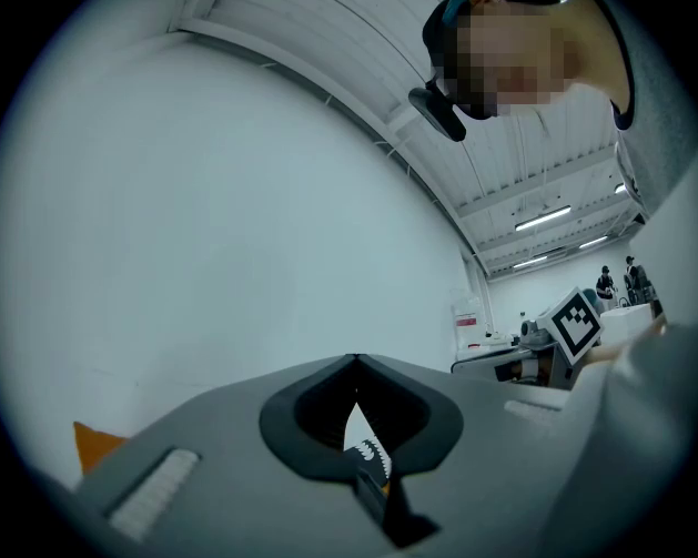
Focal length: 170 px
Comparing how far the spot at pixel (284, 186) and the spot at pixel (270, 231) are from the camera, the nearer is the spot at pixel (270, 231).
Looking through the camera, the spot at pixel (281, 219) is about 52.5 centimetres away.
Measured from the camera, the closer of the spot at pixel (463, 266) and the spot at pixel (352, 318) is the spot at pixel (352, 318).
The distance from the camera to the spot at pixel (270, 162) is 54.1 centimetres.
